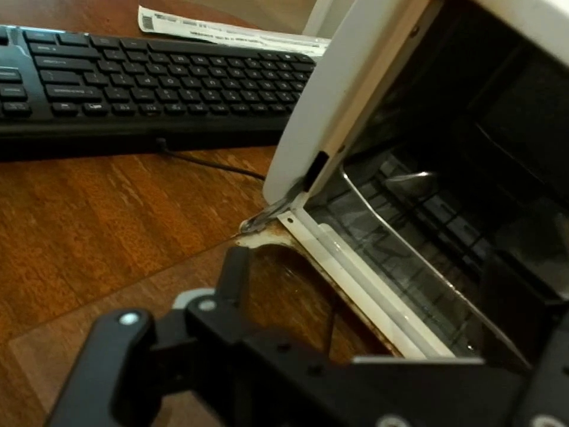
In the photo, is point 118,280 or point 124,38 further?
point 124,38

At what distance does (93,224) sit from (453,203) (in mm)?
250

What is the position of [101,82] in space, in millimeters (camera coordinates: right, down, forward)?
(-133, -95, 316)

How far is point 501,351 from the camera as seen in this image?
292mm

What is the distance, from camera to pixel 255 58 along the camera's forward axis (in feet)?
1.45

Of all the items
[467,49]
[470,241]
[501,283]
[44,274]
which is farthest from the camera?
[470,241]

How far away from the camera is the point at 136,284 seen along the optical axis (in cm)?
24.5

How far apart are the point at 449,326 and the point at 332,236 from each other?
9.9 centimetres

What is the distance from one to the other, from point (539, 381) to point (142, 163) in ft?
0.92

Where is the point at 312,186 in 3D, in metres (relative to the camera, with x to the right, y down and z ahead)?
(0.018, -0.017, 0.274)

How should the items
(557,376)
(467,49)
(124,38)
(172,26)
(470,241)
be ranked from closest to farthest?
(557,376) → (467,49) → (470,241) → (124,38) → (172,26)

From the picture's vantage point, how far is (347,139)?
249mm

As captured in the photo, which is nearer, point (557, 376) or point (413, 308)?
point (557, 376)

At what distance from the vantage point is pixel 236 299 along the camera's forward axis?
0.407 ft

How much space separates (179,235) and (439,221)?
0.635 feet

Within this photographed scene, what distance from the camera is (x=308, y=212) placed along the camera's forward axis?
29.8cm

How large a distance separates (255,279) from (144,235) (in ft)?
0.24

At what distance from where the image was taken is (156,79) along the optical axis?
351 mm

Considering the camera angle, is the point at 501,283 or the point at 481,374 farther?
the point at 501,283

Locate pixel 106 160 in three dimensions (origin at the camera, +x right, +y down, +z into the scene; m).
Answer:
(-0.123, -0.036, 0.298)

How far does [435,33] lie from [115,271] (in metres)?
0.21

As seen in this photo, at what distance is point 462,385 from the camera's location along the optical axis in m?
0.09

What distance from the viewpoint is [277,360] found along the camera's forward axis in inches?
3.41
